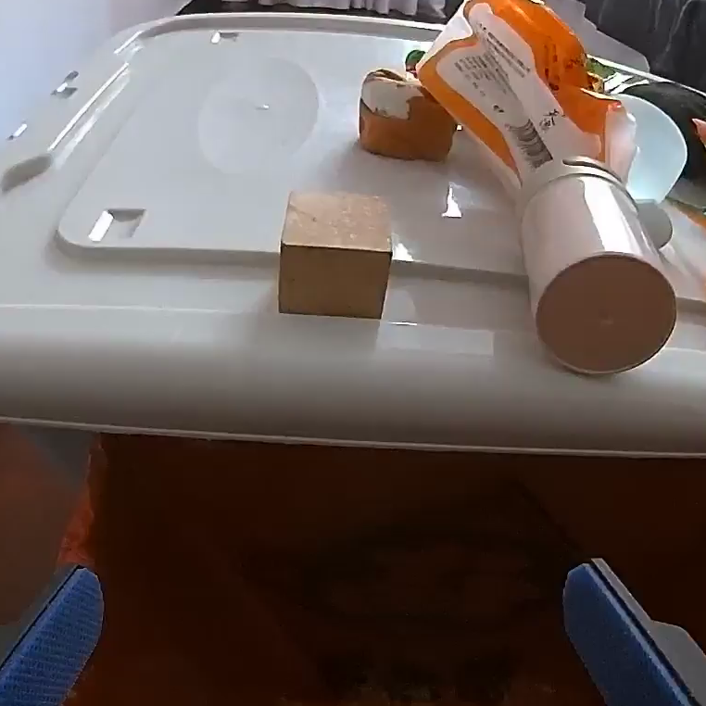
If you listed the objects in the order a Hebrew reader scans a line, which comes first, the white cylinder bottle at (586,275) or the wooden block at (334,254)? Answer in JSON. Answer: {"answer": "the white cylinder bottle"}
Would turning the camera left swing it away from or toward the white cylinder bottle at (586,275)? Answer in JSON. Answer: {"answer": "away from"}
